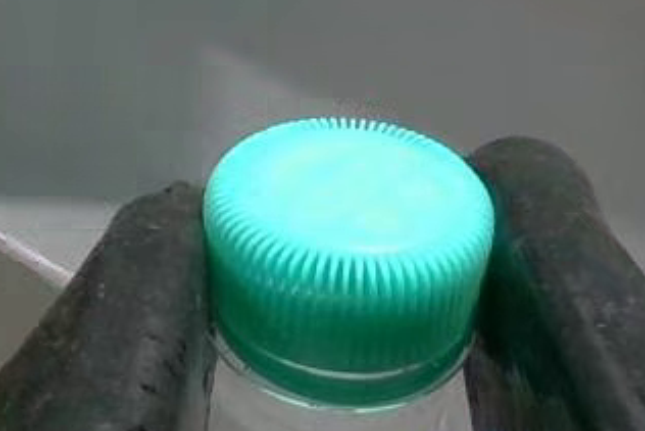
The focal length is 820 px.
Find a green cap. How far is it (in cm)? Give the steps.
Pixel: (345, 225)
Endpoints: (211, 262), (484, 262)
Size in the image = 484 − 211 = 273 px
True size ≈ 2.6 cm
Distance = focal length × true size / size in the image = 820 × 2.6 / 273 = 7.8 cm
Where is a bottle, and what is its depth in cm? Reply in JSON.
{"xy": [323, 368], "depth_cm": 7.8}
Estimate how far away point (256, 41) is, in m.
0.298
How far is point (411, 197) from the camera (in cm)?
8.2
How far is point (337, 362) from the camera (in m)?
0.078
